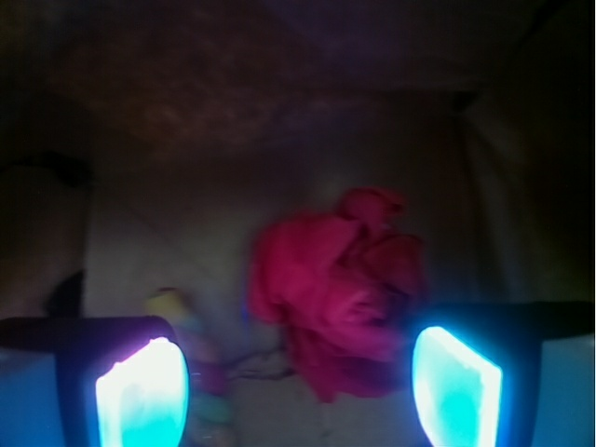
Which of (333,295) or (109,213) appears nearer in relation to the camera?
(333,295)

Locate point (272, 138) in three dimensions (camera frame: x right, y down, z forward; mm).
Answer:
(-4, -37, 125)

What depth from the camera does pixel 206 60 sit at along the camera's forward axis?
0.305 feet

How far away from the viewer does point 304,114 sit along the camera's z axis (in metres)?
0.12

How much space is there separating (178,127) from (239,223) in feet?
0.14

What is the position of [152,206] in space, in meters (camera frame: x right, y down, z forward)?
(-0.054, -0.009, 0.126)

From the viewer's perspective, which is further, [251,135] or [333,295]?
[251,135]

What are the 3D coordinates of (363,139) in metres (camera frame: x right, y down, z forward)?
(0.033, -0.037, 0.127)

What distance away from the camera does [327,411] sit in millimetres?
116

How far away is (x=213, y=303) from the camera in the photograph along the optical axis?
123 mm

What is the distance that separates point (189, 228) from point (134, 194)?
0.091 feet

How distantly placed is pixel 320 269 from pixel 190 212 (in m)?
0.07

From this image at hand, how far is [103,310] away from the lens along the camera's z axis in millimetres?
121

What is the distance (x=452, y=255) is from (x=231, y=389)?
10.3 centimetres

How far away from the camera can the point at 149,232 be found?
0.12 meters

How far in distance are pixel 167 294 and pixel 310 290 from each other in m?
0.07

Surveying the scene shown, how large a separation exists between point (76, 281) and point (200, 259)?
0.05 metres

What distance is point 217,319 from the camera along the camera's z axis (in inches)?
4.80

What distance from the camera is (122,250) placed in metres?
0.12

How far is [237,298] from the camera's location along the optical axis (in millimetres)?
123
